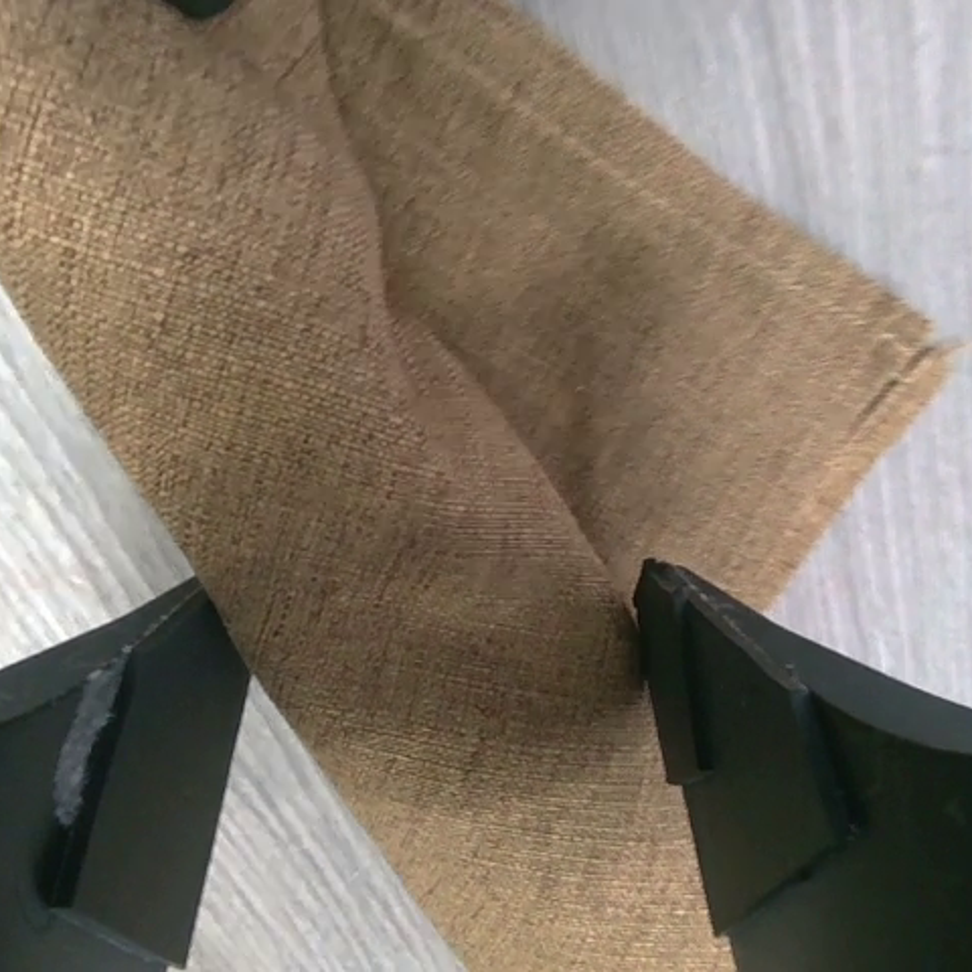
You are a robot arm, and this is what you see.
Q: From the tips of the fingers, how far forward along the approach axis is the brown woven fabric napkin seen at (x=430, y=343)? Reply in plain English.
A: Something like 1.0in.
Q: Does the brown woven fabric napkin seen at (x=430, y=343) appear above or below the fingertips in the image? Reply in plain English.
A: In the image, the brown woven fabric napkin seen at (x=430, y=343) is above the fingertips.
